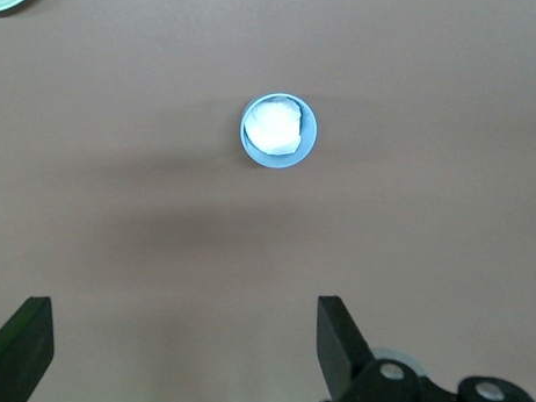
**Is the plain blue cup at pixel (274, 160) within a radius of 880 mm around the gripper fingertips?
1) No 2) Yes**
2

